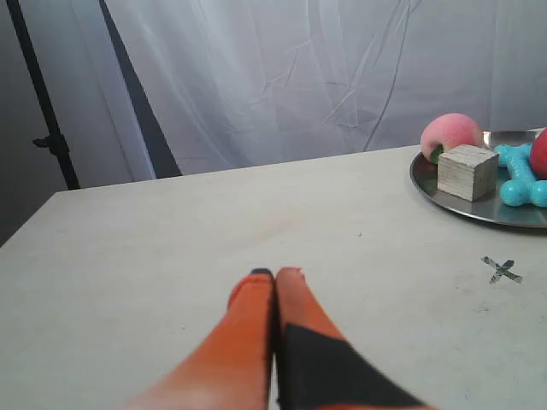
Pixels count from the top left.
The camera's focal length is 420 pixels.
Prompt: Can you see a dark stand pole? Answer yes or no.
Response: Yes.

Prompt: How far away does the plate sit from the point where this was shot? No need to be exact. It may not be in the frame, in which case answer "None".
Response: The camera depth at the plate is 506 millimeters.

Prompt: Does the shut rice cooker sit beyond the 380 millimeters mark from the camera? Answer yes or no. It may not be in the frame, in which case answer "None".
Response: None

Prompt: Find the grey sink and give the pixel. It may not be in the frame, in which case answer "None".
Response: None

